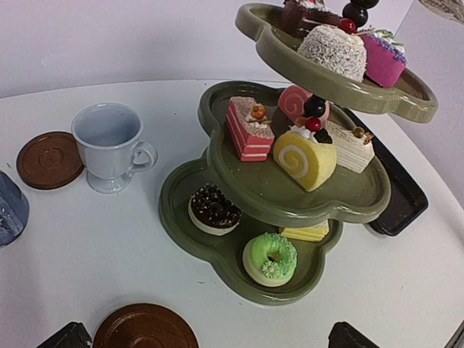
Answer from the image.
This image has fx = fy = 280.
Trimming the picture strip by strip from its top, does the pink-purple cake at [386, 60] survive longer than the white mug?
No.
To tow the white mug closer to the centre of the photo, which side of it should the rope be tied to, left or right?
Right.
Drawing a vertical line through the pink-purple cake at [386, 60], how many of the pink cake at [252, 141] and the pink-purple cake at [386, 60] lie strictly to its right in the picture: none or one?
None.
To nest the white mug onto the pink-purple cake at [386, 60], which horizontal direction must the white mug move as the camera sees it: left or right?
Right.
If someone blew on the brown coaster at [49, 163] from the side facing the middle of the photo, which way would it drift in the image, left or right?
Left.
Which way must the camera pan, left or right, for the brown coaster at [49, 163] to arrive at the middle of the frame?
Left.
